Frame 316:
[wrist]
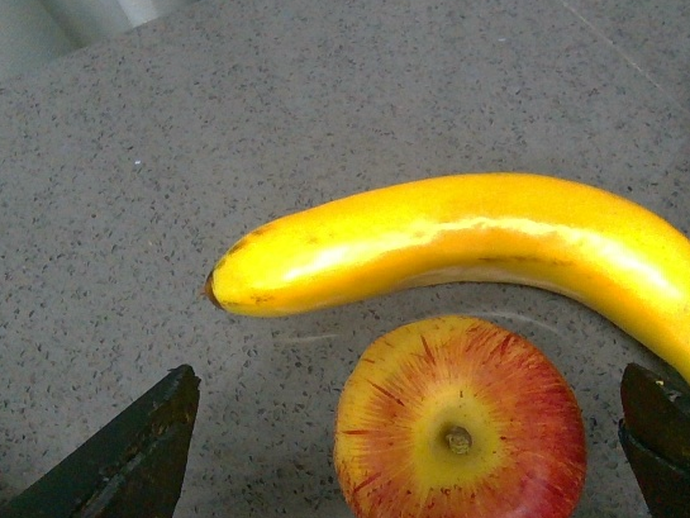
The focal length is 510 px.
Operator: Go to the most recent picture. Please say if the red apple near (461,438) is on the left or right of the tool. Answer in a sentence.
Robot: For the red apple near (461,438), it's right.
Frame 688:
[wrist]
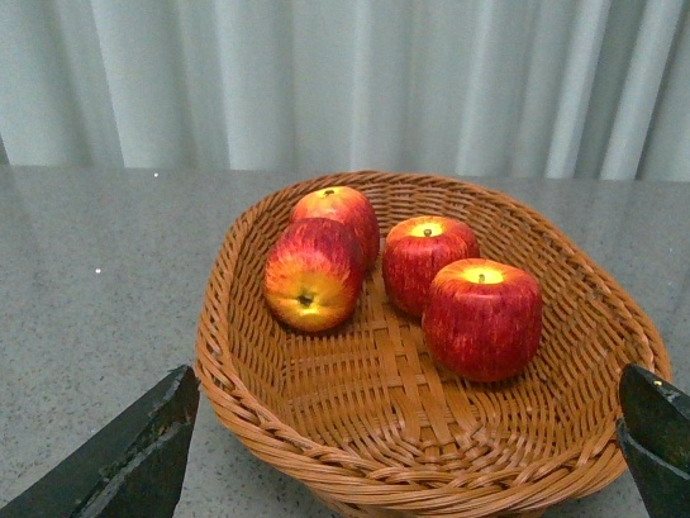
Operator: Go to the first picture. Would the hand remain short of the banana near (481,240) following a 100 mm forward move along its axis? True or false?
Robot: false
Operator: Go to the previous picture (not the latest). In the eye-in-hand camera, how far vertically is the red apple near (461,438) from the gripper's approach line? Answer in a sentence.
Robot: The red apple near (461,438) is 28 mm down.
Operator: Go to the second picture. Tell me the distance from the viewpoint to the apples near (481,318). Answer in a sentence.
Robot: It's roughly 274 mm from the lens.
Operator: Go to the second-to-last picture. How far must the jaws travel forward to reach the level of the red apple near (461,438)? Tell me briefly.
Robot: Around 8 mm to go.
